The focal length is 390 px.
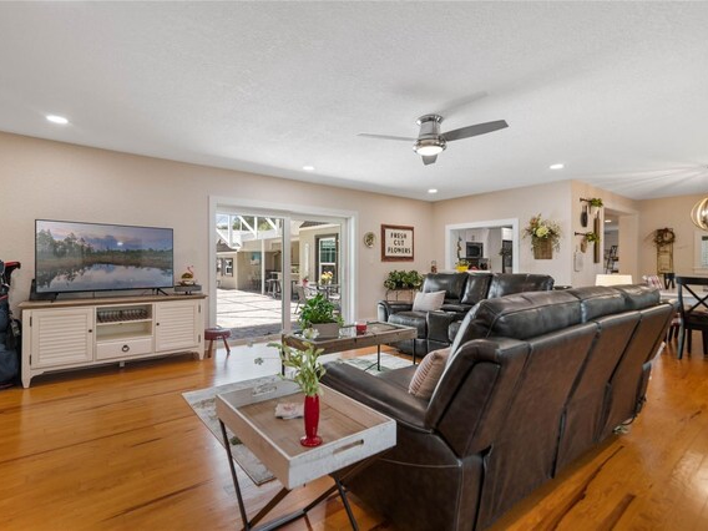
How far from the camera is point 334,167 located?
5.28 metres

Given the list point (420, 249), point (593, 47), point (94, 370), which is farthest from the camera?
point (420, 249)

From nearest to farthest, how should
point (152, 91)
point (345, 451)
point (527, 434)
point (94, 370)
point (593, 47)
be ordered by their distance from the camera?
1. point (345, 451)
2. point (527, 434)
3. point (593, 47)
4. point (152, 91)
5. point (94, 370)

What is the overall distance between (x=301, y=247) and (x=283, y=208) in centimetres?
75

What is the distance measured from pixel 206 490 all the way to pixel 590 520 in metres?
1.93

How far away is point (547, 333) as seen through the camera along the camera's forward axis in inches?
62.0

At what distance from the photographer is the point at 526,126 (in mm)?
3682

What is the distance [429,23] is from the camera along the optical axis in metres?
2.11

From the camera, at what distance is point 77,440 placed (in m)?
2.62

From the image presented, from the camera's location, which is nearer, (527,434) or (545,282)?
(527,434)

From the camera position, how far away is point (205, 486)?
6.91 ft

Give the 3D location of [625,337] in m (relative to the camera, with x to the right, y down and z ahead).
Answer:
(1.44, 0.38, 2.05)

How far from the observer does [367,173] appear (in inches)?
221

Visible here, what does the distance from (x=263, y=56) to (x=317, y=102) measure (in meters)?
0.75

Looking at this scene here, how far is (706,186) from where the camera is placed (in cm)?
646

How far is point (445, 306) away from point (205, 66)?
4.13m

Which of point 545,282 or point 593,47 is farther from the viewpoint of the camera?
point 545,282

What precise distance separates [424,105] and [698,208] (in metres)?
4.94

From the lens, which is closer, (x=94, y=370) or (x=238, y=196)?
(x=94, y=370)

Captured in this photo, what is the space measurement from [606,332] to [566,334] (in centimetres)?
41

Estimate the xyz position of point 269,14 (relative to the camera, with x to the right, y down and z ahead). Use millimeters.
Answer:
(-447, -1331, 2041)

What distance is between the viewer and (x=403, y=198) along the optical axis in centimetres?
765

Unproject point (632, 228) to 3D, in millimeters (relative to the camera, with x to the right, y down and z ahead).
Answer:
(5743, -758, 7970)
